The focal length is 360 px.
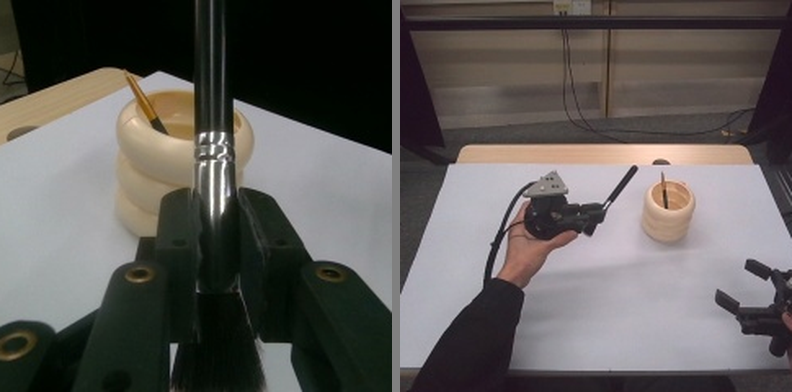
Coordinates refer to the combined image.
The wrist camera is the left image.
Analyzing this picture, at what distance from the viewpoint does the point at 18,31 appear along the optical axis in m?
1.173

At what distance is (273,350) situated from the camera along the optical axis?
0.772 feet

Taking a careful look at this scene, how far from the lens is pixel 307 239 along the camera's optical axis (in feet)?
1.063

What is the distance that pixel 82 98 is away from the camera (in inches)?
19.49

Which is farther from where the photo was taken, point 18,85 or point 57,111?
point 18,85

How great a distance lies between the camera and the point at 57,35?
1244mm

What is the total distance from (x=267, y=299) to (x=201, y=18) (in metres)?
0.076

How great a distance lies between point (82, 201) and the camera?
311mm

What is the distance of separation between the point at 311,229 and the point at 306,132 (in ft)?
0.633

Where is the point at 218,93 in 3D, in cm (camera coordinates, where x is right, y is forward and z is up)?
(0.6, 9.0, 2.6)

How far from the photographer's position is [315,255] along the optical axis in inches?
12.20

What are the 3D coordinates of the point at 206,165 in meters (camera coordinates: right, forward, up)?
(0.003, 0.087, 0.007)

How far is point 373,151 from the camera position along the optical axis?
47.2cm

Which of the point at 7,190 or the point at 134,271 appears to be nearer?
the point at 134,271

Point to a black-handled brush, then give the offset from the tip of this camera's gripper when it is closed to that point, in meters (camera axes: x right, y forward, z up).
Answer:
[211,123], offset (-0.001, -0.026, 0.026)

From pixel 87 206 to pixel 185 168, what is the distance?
0.387ft

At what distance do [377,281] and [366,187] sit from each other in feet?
0.458
